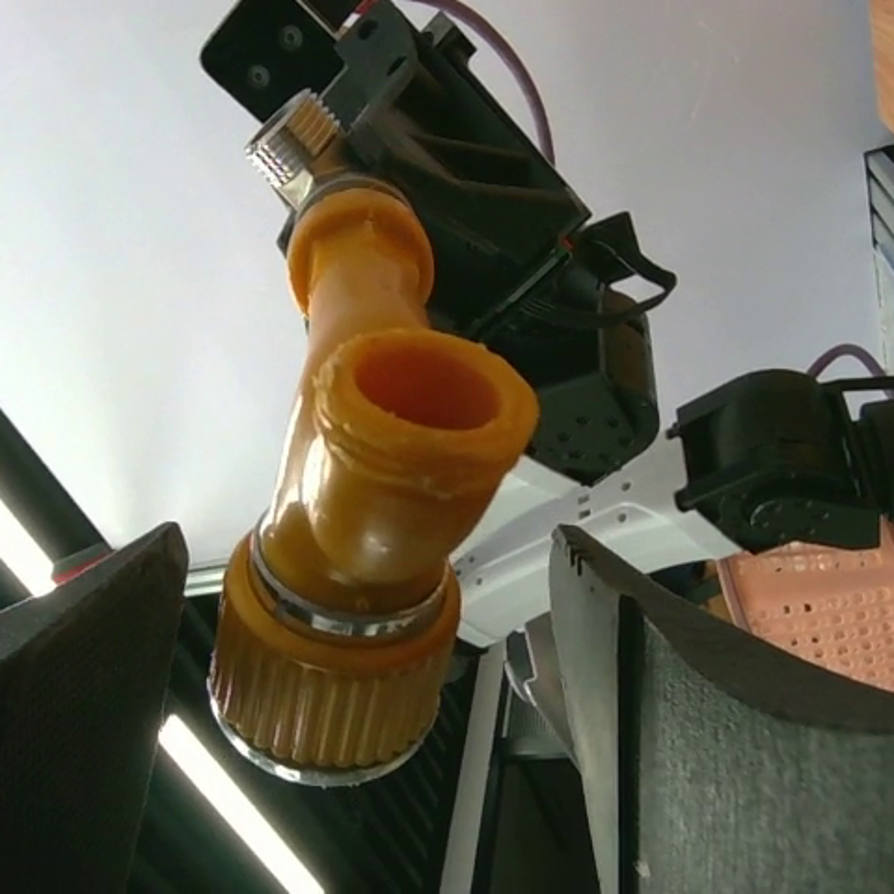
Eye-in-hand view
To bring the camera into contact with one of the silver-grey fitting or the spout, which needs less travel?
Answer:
the spout
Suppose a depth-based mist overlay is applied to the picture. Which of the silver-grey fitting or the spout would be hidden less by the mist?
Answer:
the spout
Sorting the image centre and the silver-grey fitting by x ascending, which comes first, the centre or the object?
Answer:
the object
